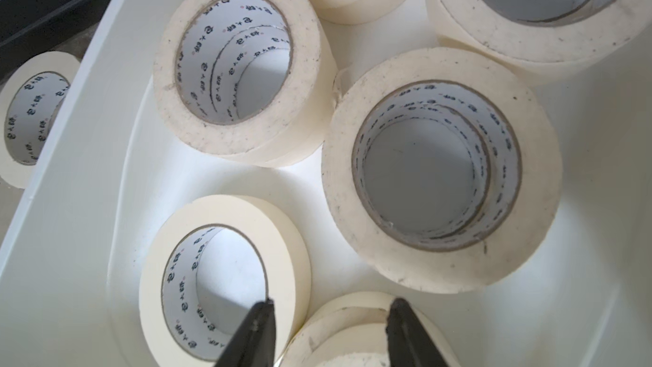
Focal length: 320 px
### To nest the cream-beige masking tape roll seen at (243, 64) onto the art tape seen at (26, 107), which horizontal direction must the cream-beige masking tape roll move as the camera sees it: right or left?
Left.

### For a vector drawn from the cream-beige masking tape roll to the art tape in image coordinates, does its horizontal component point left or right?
Left.

